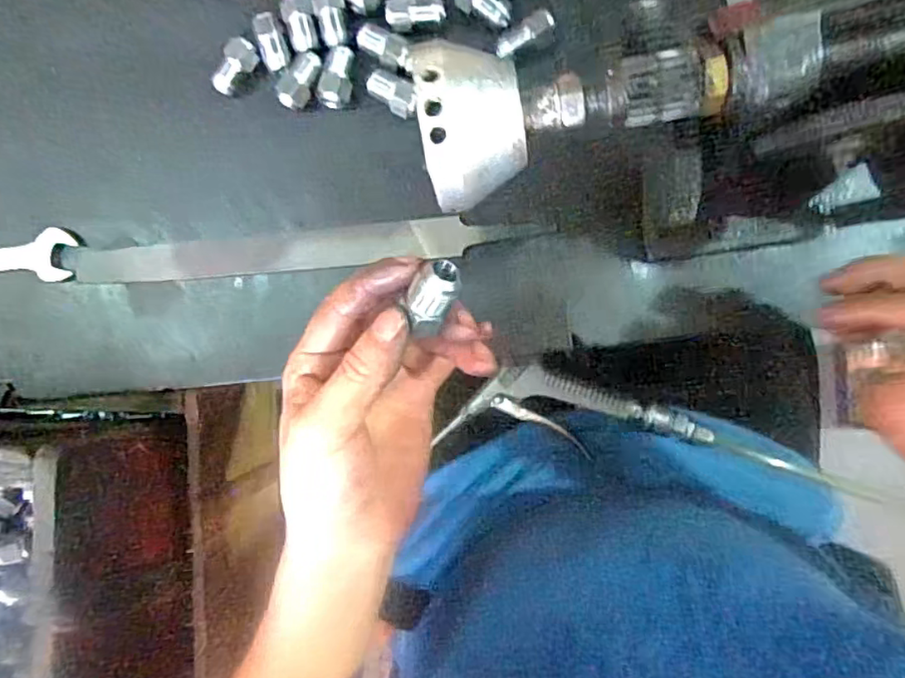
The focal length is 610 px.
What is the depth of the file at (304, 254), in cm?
37.3
